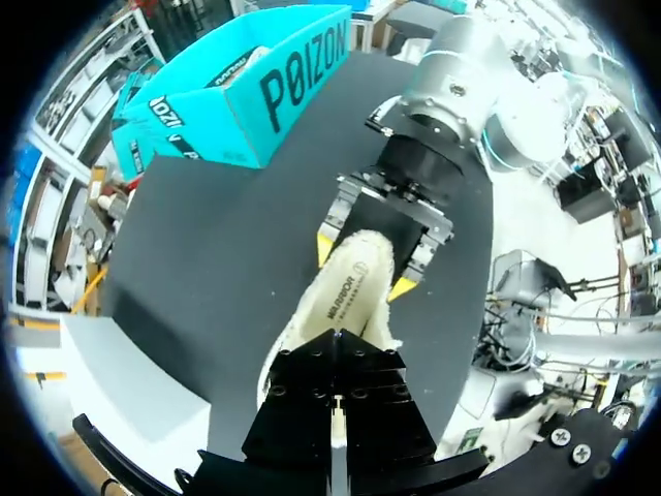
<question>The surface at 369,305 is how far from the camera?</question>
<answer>23 cm</answer>
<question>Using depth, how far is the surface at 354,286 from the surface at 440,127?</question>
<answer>18 cm</answer>
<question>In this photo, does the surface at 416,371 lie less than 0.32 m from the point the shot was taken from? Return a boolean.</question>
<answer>true</answer>
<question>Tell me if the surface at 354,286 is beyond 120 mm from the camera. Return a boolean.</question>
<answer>true</answer>
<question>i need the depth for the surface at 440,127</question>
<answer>15 cm</answer>
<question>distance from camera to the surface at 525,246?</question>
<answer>108 cm</answer>
